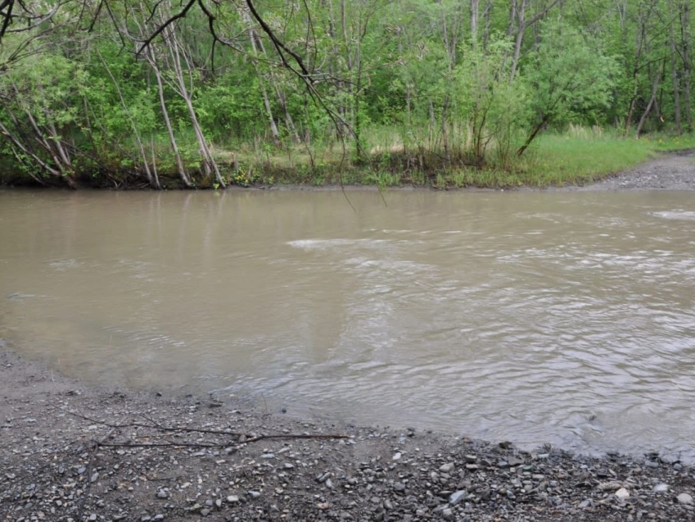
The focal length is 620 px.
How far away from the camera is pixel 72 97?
21.3 m

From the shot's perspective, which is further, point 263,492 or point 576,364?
point 576,364

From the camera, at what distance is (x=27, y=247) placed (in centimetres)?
1300

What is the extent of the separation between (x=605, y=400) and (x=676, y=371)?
1.19m

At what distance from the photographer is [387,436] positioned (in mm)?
4754

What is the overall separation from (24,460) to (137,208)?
1487 centimetres

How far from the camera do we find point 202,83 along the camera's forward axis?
2500 cm

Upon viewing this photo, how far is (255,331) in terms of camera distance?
7.63 metres

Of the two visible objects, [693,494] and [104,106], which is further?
[104,106]

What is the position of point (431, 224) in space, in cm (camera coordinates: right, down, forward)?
(202, -88, 1490)

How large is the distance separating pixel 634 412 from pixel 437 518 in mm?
2595

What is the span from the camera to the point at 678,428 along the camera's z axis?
5010 mm

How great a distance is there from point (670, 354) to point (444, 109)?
50.1ft

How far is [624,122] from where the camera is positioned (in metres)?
33.8

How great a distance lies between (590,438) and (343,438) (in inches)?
76.3

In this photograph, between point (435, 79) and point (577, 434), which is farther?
point (435, 79)

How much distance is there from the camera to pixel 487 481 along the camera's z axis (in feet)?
13.1

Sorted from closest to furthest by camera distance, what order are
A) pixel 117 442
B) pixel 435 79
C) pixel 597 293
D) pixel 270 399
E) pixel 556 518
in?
pixel 556 518, pixel 117 442, pixel 270 399, pixel 597 293, pixel 435 79

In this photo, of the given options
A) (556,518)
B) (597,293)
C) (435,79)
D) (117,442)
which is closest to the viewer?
(556,518)

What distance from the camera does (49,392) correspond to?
570 cm

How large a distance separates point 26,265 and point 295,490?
9.31 m

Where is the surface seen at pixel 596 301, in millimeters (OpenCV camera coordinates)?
(3470, 571, 8670)

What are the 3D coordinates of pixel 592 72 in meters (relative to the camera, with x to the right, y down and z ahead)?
(7.96, -6.13, 20.23)
